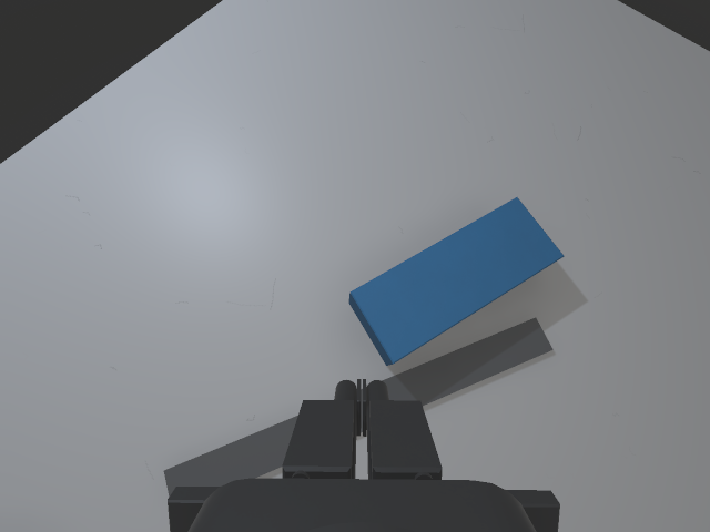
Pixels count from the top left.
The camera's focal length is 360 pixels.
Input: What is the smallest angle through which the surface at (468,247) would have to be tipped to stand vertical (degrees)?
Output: 90°
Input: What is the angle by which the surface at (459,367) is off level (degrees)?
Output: 0°
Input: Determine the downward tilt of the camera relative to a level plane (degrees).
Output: 72°
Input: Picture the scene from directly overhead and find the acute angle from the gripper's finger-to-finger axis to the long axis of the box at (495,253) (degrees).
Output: 31°
